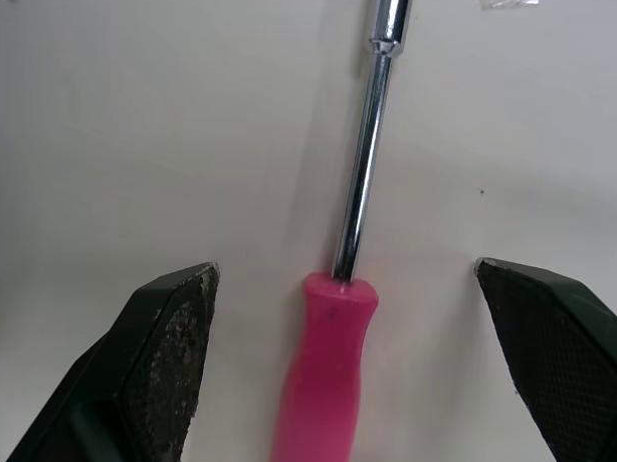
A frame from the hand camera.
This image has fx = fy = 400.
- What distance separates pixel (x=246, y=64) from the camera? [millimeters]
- 94 millimeters
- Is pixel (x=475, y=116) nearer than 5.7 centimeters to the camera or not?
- No
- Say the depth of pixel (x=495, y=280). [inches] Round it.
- 4 inches
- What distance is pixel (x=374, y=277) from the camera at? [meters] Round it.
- 0.10 meters
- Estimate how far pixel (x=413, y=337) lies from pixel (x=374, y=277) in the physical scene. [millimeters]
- 20 millimeters
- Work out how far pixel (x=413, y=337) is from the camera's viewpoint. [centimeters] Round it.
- 10 centimeters
